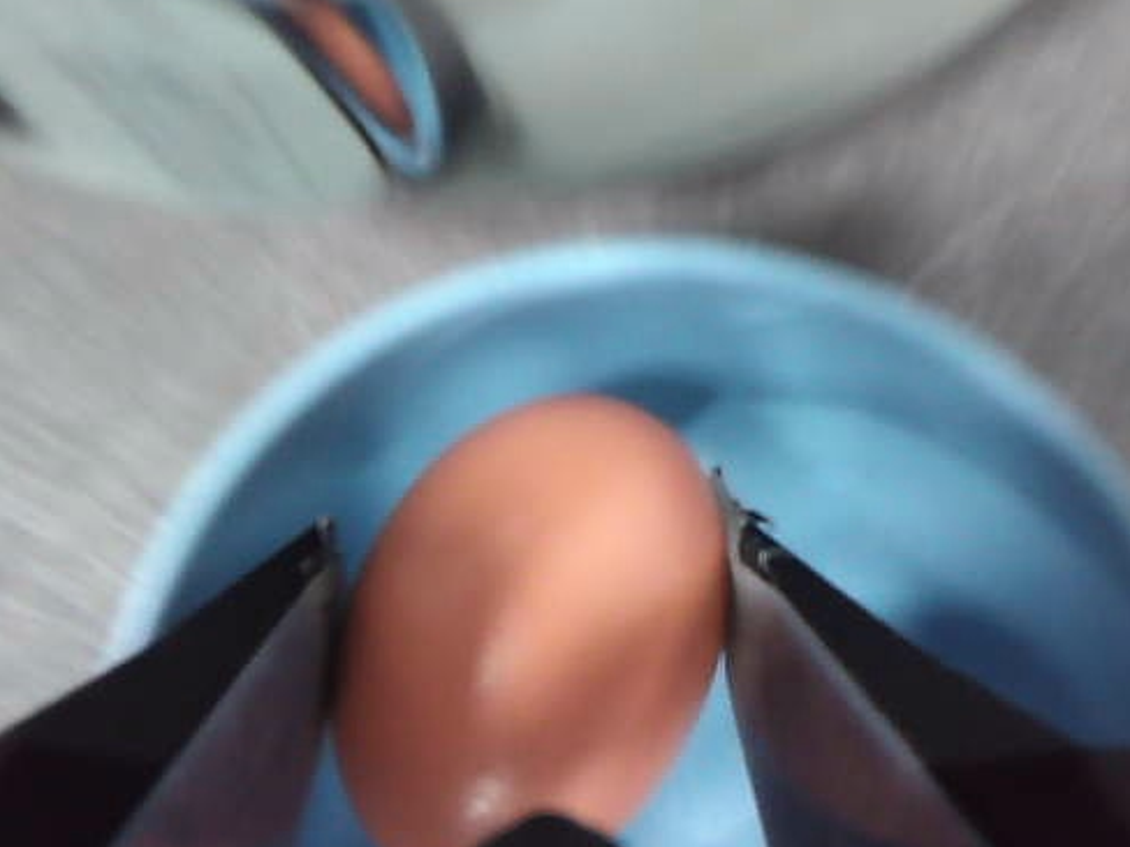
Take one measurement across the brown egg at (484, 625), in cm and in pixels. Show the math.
Real span ≈ 3.9 cm
Edge pixels: (365, 574), (695, 715)
Apparent span = √((695 - 365)² + (715 - 574)²) = 359 px
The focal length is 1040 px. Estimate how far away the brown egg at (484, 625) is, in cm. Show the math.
Distance = focal length · real span / apparent span = 1040 · 3.9 / 359 = 11.3 cm
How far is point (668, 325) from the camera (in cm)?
13.0
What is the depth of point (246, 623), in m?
0.100
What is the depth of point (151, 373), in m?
0.177
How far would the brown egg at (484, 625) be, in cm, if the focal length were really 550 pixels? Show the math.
Distance = focal length · real span / apparent span = 550 · 3.9 / 359 = 6.0 cm
